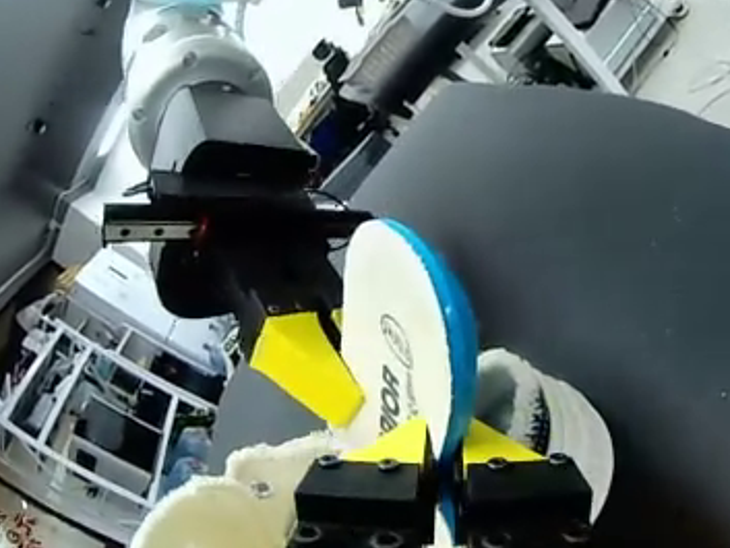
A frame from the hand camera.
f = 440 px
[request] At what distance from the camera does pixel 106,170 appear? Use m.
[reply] 4.3
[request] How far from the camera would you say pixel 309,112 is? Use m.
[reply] 4.0
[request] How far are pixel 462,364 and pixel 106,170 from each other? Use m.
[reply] 5.3
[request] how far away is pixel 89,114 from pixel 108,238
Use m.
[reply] 4.9
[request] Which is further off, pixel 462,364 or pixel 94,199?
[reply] pixel 94,199
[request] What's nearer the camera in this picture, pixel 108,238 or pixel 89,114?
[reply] pixel 108,238
